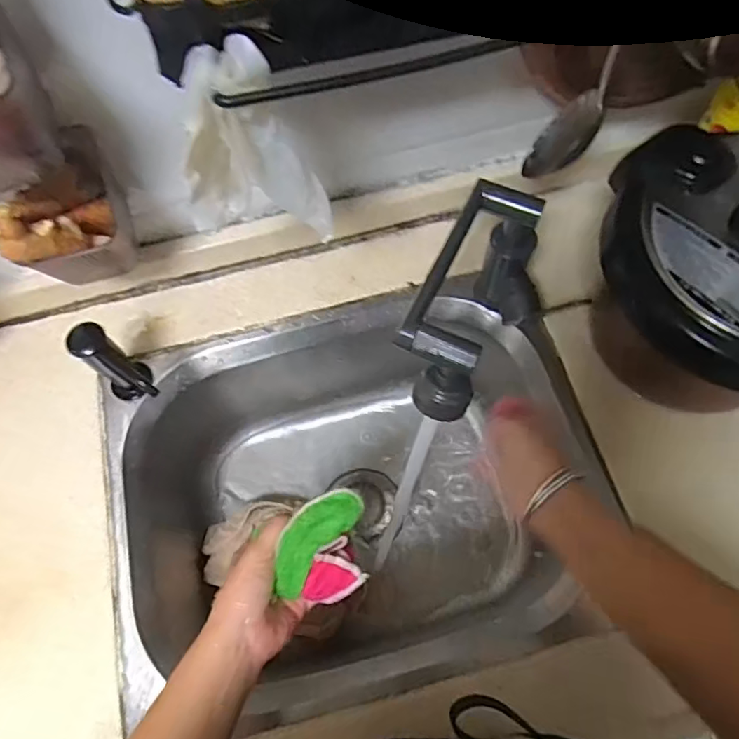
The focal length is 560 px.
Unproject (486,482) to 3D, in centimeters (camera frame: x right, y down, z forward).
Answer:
(15.9, 15.4, 75.6)

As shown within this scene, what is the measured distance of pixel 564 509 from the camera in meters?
0.435

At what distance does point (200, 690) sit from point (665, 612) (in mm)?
322

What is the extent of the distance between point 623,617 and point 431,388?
214 mm

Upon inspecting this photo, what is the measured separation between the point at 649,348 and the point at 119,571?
547mm

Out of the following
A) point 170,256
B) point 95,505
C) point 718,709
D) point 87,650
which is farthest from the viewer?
point 170,256

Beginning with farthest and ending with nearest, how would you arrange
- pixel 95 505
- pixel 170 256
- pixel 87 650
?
pixel 170 256 > pixel 95 505 > pixel 87 650

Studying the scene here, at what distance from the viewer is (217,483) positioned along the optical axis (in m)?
0.775

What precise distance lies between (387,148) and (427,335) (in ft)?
1.003

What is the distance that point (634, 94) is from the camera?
548 millimetres

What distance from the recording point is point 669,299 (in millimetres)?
467

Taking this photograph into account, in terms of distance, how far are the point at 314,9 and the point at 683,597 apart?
0.451 metres

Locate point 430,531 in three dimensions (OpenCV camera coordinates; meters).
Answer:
(0.081, 0.215, 0.741)

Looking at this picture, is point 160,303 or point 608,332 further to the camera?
point 160,303

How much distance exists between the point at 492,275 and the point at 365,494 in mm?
350

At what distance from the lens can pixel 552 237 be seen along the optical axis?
0.687m

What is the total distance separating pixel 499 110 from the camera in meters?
0.647

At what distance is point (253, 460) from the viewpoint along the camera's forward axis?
78.9cm

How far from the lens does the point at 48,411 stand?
628 mm

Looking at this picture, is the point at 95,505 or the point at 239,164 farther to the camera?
the point at 95,505

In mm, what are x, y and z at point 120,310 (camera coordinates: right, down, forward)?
(-300, -71, 670)

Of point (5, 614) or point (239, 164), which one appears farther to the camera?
point (5, 614)

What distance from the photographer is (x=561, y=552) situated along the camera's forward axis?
43.2cm
